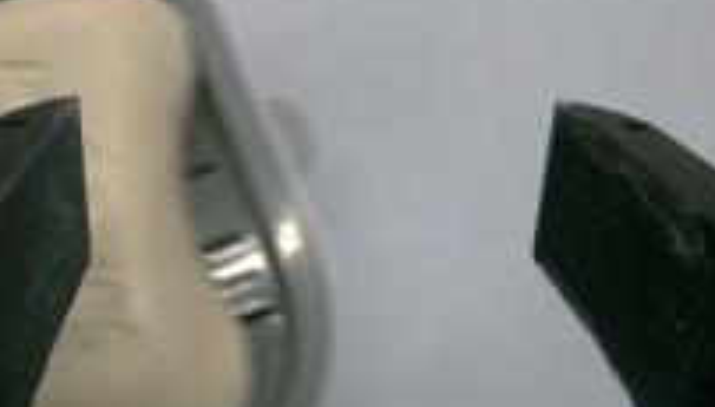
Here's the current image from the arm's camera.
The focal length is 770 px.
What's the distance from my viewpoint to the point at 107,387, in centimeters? 12.4 cm.
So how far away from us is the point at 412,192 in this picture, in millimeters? 201 mm.
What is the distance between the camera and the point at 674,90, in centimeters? 22.6 cm.
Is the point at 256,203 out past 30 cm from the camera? No.
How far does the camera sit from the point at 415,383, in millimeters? 187 mm.
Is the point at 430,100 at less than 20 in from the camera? Yes.
